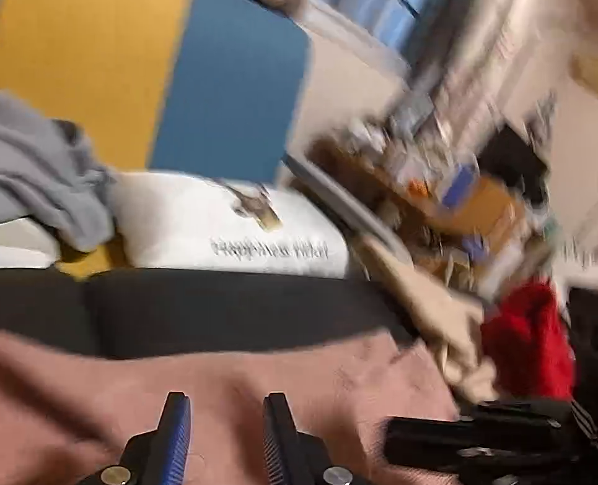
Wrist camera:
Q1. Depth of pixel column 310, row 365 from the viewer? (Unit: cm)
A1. Somewhere near 27.5 cm.

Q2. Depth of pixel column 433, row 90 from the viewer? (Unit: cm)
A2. Somewhere near 156.3 cm.

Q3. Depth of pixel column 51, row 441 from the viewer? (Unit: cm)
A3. Somewhere near 13.9 cm.

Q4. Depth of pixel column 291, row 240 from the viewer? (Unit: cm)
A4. Somewhere near 74.9 cm.

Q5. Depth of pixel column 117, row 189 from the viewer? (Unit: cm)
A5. Somewhere near 66.0 cm.

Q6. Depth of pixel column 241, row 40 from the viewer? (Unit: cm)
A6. Somewhere near 81.3 cm.

